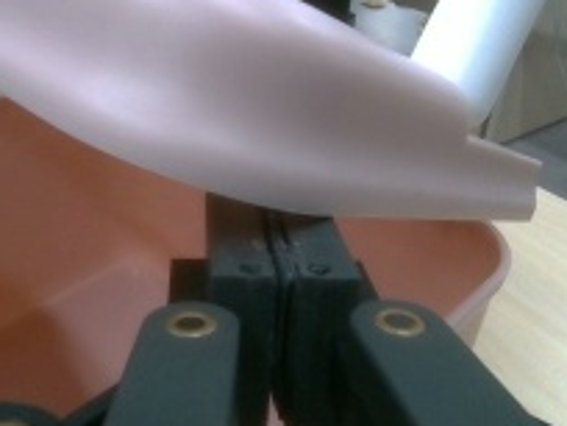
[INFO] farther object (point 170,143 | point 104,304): Point 104,304.
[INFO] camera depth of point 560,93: 186 centimetres.
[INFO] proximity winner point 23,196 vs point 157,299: Point 23,196.
